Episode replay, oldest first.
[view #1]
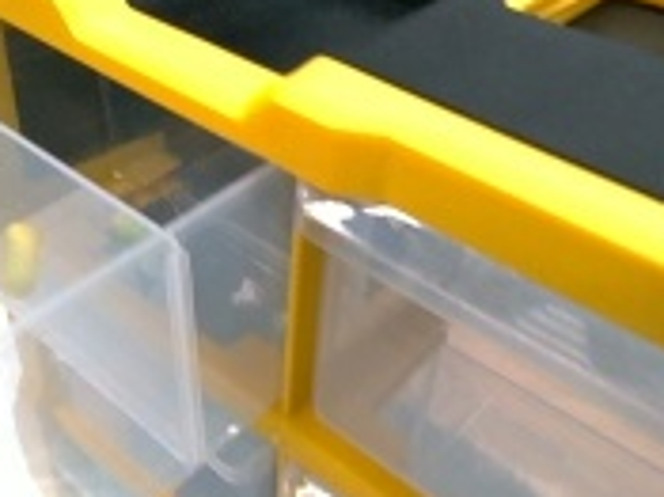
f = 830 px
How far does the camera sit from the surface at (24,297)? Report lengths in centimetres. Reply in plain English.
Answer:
Somewhere near 22.5 cm.
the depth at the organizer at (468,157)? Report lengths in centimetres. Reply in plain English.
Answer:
Somewhere near 13.8 cm.
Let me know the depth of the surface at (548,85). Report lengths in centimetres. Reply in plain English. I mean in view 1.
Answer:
Looks like 15.8 cm.
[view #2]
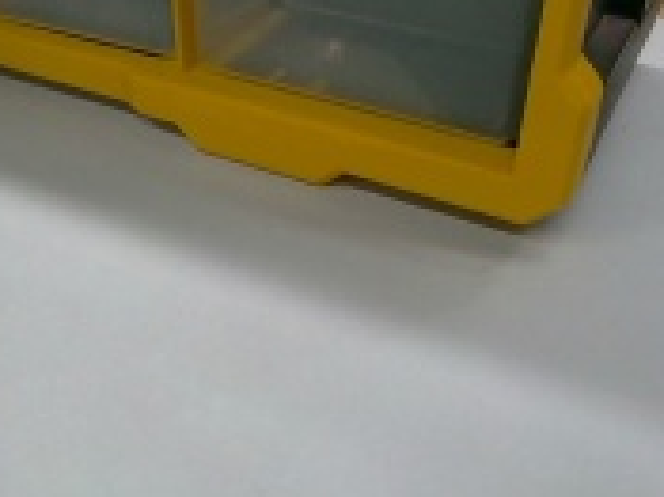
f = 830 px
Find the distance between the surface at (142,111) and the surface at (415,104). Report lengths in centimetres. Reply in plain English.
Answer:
It's about 10.0 cm.
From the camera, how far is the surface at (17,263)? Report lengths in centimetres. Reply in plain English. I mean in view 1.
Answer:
Estimated at 21.6 cm.
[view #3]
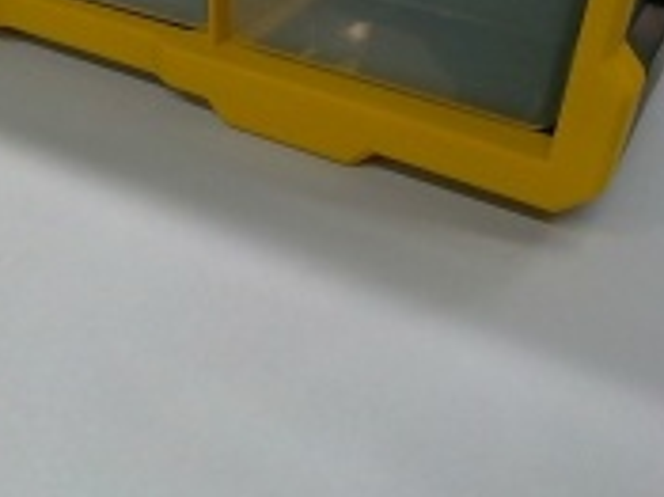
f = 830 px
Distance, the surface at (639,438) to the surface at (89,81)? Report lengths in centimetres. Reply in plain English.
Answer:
Around 22.5 cm.
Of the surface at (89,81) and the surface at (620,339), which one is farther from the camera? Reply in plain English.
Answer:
It's the surface at (89,81).
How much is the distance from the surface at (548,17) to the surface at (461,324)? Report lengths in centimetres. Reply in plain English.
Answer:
Best guess: 8.7 cm.
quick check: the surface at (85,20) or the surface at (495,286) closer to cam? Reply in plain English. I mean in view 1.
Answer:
Should be the surface at (495,286).
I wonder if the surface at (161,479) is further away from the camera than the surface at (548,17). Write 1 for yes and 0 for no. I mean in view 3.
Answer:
0
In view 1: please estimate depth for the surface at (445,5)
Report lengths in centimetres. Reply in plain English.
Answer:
About 18.3 cm.
